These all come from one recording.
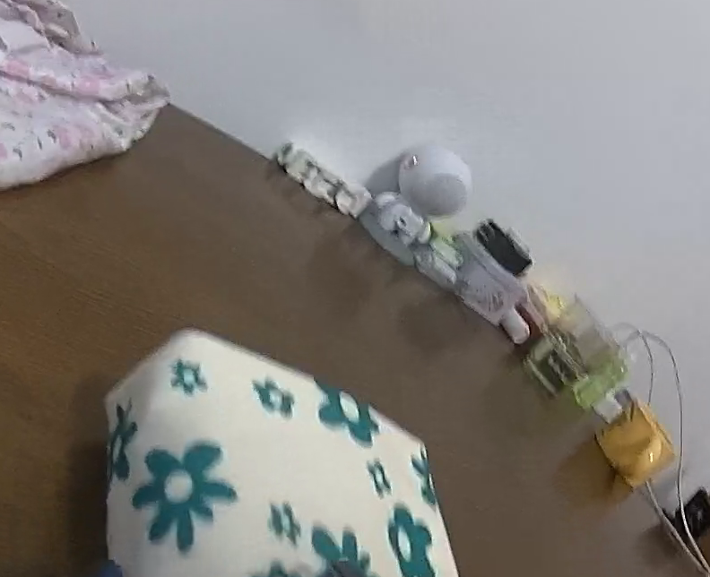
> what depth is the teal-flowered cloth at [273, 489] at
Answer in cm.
16.8 centimetres
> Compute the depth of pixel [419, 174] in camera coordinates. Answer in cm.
72.9 centimetres
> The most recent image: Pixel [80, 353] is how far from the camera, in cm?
25.3 centimetres
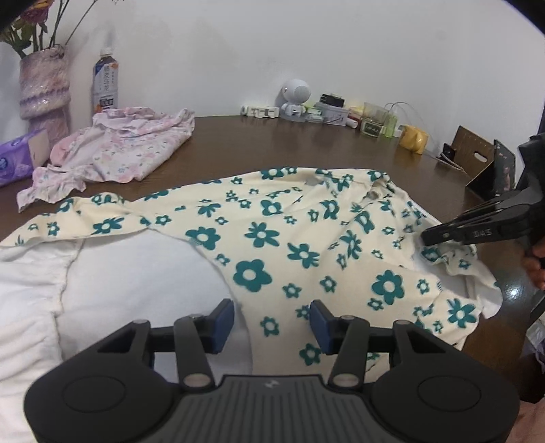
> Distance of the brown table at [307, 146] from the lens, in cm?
48.9 centimetres
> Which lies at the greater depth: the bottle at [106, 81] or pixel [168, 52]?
pixel [168, 52]
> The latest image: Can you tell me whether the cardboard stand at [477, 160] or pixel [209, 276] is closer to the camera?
pixel [209, 276]
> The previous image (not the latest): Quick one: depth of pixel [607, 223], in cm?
92.1 centimetres
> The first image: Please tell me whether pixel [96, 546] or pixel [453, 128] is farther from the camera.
pixel [453, 128]
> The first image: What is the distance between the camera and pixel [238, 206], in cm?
51.6 centimetres
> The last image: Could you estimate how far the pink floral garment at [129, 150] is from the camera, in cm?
31.7 centimetres
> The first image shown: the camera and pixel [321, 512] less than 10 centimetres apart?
no
